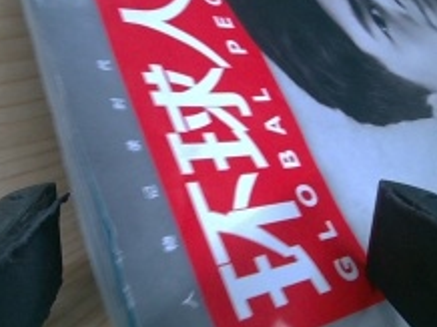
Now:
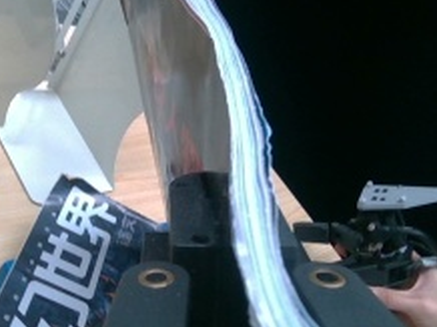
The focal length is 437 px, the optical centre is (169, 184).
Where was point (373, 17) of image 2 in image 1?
out of view
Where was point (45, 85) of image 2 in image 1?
out of view
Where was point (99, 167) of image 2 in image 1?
out of view
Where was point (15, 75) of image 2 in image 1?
out of view
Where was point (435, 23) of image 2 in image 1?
out of view
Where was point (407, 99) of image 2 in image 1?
out of view
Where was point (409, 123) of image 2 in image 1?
out of view
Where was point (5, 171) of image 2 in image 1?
out of view
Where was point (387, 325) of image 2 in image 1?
on the gripper
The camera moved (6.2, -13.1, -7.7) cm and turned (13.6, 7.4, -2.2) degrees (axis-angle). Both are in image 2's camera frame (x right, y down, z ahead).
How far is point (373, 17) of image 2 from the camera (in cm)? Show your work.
In image 1: out of view, so can't triangulate
Depth by eye ≈ 114.5 cm
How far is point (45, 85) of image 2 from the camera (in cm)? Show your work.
In image 1: out of view, so can't triangulate
Depth by eye ≈ 45.5 cm
